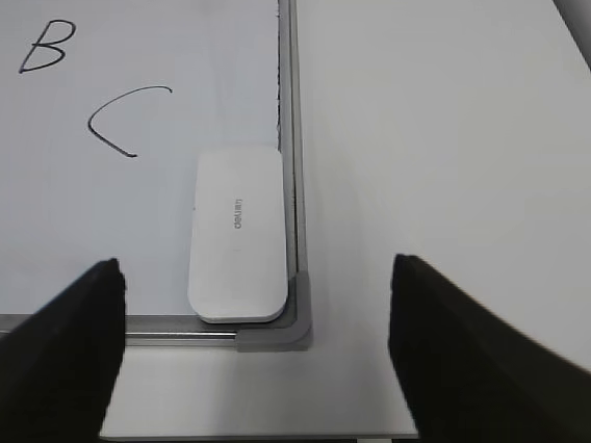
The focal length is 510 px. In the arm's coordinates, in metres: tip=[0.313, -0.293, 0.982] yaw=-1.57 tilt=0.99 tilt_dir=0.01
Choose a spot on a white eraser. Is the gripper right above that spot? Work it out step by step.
White eraser: pixel (238, 236)
Going straight down, the gripper lands at: (254, 422)
Offset right in the image ~ -0.010 m
Offset up in the image ~ 0.107 m
Image right, in the arm's axes = (cos(yaw), sin(yaw)) = (cos(-1.57), sin(-1.57)) = (0.001, -1.000)
Image up, in the arm's axes = (-sin(yaw), cos(yaw)) = (1.000, 0.001)
Move = offset right * image right + offset up * image up = -0.010 * (0.001, -1.000) + 0.107 * (1.000, 0.001) = (0.107, 0.010) m
Target = tip + move = (0.313, -0.293) + (0.107, 0.010) = (0.420, -0.283) m
Distance to move = sqrt(0.107**2 + 0.010**2) = 0.107 m
Lined up (within 0.02 m)? 0.107 >= 0.02, so no
